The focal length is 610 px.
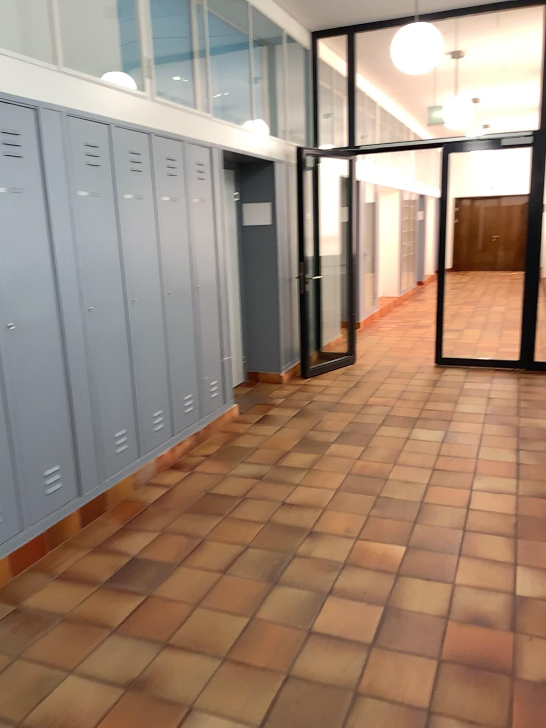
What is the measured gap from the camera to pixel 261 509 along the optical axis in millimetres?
3463

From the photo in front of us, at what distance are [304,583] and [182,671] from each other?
2.38 feet

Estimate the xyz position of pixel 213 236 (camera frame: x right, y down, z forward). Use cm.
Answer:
(-46, -94, 472)

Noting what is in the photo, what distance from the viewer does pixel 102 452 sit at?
3514 millimetres

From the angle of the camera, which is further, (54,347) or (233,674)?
(54,347)

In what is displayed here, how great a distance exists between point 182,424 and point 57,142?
2.11 metres

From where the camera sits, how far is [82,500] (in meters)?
3.37

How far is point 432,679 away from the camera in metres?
2.12

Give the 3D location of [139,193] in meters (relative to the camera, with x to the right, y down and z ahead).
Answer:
(-0.82, -1.01, 3.75)

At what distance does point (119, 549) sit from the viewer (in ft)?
10.1

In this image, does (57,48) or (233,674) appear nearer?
(233,674)

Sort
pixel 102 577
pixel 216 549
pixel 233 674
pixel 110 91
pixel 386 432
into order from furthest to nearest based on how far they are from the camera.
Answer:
pixel 386 432 > pixel 110 91 > pixel 216 549 > pixel 102 577 > pixel 233 674

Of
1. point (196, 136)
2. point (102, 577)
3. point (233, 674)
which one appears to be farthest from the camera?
point (196, 136)

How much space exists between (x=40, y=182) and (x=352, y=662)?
8.30ft

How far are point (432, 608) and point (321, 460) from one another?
1.69 meters

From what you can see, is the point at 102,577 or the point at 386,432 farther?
the point at 386,432

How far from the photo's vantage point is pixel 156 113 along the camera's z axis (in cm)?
385

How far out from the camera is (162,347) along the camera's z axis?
13.4 ft

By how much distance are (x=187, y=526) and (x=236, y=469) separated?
811 mm

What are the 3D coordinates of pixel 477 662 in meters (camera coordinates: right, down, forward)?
(0.75, 1.12, 2.20)

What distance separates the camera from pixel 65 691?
213 cm

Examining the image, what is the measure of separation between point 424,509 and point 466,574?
0.66 meters

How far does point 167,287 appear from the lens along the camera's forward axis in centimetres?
412
